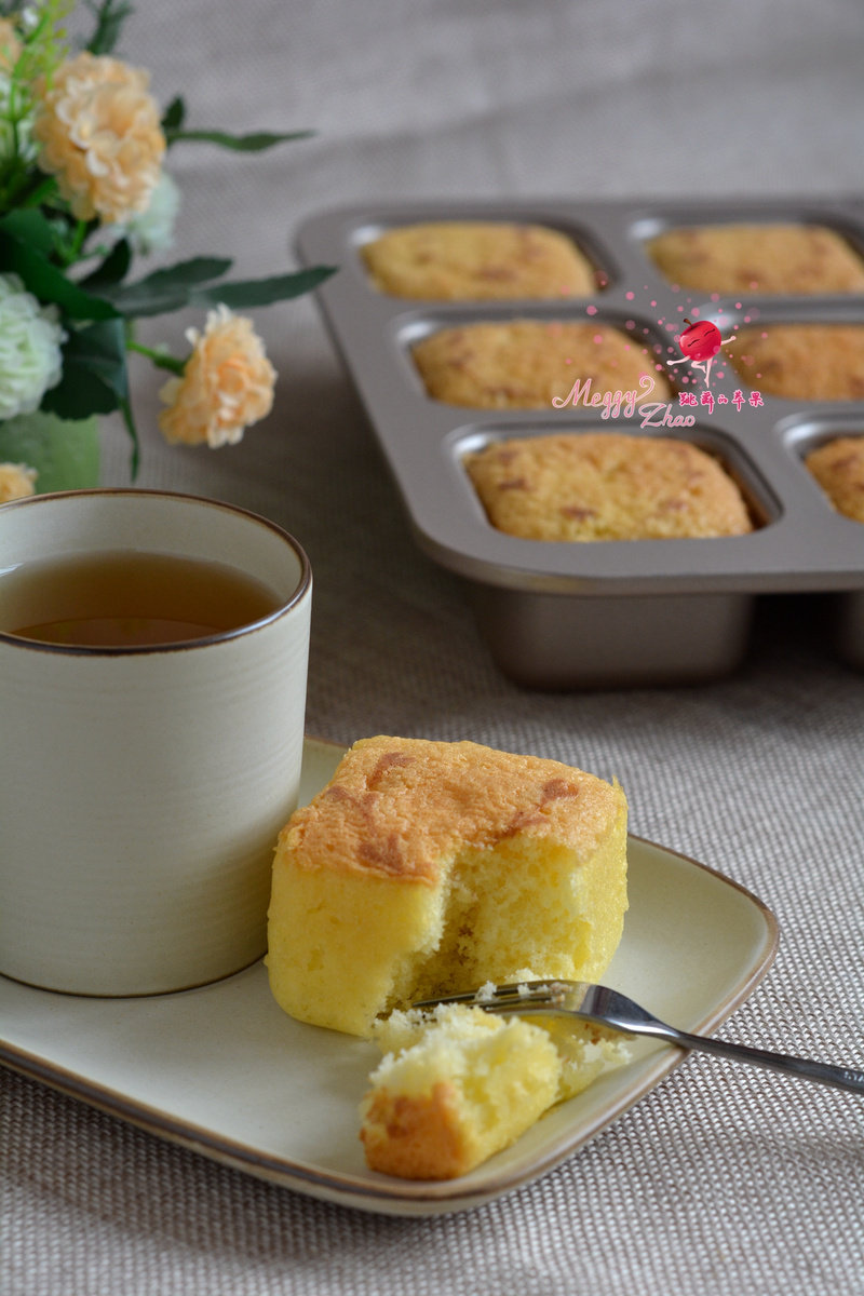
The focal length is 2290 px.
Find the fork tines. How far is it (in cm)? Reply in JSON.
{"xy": [505, 997], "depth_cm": 47.8}
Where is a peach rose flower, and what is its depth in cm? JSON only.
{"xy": [99, 136], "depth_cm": 62.3}
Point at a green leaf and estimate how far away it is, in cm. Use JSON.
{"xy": [238, 140], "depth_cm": 71.7}
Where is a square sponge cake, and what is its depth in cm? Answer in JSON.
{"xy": [443, 879], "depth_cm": 48.2}
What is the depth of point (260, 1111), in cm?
46.4
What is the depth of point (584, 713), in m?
0.658
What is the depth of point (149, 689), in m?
0.468
